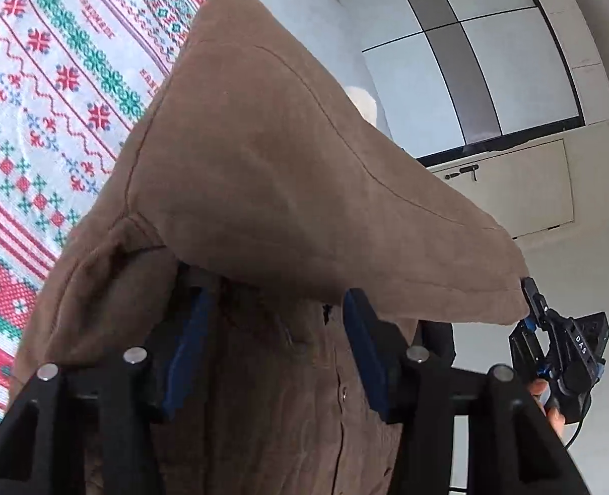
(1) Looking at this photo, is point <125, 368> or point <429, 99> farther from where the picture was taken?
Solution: point <429, 99>
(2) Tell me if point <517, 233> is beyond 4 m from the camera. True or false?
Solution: false
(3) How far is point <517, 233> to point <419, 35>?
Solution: approx. 1.89 m
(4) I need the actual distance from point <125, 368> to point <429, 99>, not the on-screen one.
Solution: approx. 2.34 m
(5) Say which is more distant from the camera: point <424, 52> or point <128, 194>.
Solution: point <424, 52>
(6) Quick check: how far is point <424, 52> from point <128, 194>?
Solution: approx. 2.39 m
